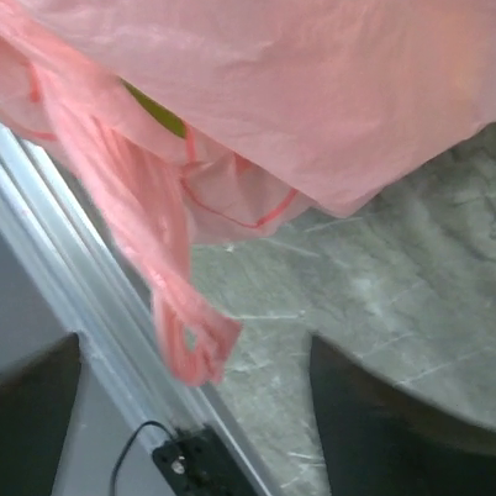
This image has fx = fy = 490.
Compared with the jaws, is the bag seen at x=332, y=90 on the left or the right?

right

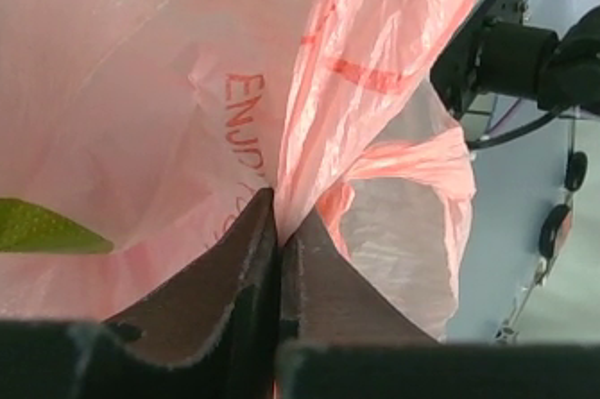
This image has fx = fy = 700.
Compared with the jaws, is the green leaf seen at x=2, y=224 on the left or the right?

left

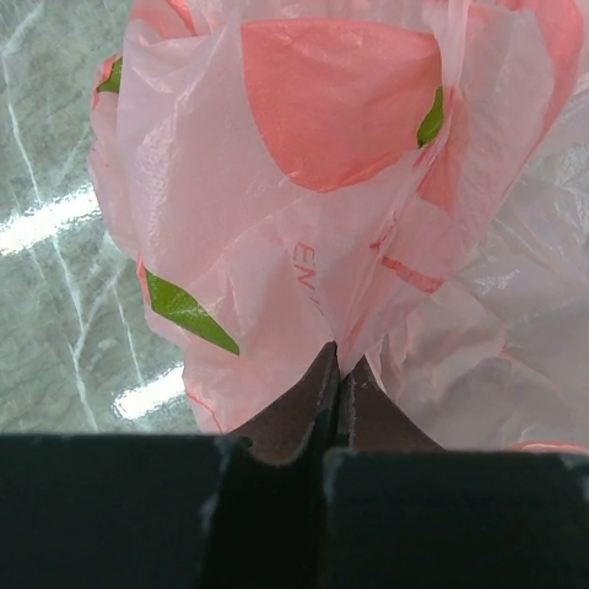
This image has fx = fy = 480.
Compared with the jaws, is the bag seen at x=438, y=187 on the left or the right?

right

